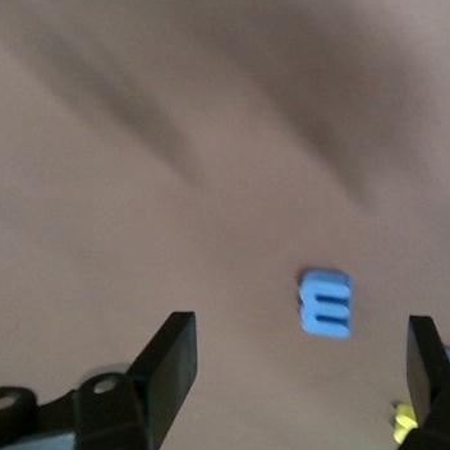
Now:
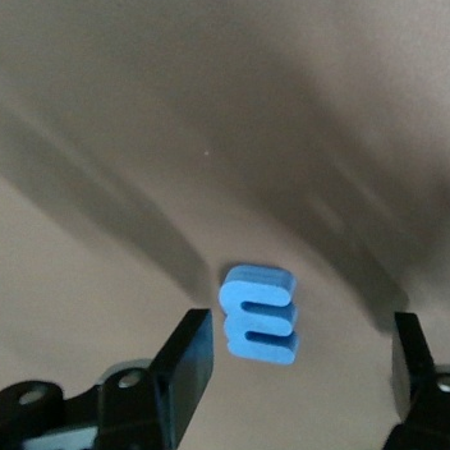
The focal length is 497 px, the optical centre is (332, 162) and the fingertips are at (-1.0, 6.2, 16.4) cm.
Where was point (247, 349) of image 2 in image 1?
[316, 327]
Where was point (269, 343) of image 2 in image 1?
[332, 323]
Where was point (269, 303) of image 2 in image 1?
[333, 296]
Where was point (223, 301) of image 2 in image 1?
[301, 293]
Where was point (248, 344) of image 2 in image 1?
[317, 324]
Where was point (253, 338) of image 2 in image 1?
[321, 319]
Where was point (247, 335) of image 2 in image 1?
[317, 317]
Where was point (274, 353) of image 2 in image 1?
[335, 330]
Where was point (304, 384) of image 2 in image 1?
[353, 352]
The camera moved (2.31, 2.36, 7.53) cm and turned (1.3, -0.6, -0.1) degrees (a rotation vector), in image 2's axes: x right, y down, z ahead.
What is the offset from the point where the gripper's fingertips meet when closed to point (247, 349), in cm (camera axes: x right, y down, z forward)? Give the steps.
In image 1: (316, 327)
Lens distortion: small
Corrected for the turn = (316, 327) rotated by (-1.3, 0.6, 0.1) degrees = (321, 340)
Disparity in x = 321 - 247 = 74 px
Pixels from centre = 321 - 332 = -11 px
Depth = (focal length * move right - pixels from centre * move ahead) / disparity = (497 * 2.31 - (-11) * 7.53) / 74 = (1148.07 - (-82.83)) / 74 = 1230.9 / 74 = 16.6 cm
Right of the camera = (x - centre x) * depth / focal length = (247 - 332) * 16.6 / 497 = -2.8 cm
Down from the camera = (y - centre y) * depth / focal length = (349 - 162) * 16.6 / 497 = 6.2 cm
Offset = (right, down, depth) - fingertips = (-2.8, 6.2, 16.6) - (-1.0, 6.2, 16.4) = (-1.8, 0.0, 0.2) cm
Between the fingers? yes
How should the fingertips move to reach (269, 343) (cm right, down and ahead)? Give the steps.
In image 1: (332, 323)
Lens distortion: small
Corrected for the turn = (332, 323) rotated by (-1.3, 0.6, 0.1) degrees = (337, 336)
Disparity in x = 337 - 269 = 68 px
Pixels from centre = 337 - 332 = 5 px
Depth = (focal length * move right - pixels from centre * move ahead) / disparity = (497 * 2.31 - 5 * 7.53) / 68 = (1148.07 - 37.65) / 68 = 1110.42 / 68 = 16.3 cm
Right of the camera = (x - centre x) * depth / focal length = (269 - 332) * 16.3 / 497 = -2.1 cm
Down from the camera = (y - centre y) * depth / focal length = (343 - 162) * 16.3 / 497 = 5.9 cm
Offset = (right, down, depth) - fingertips = (-2.1, 5.9, 16.3) - (-1.0, 6.2, 16.4) = (-1.1, -0.3, -0.1) cm
Between the fingers? yes
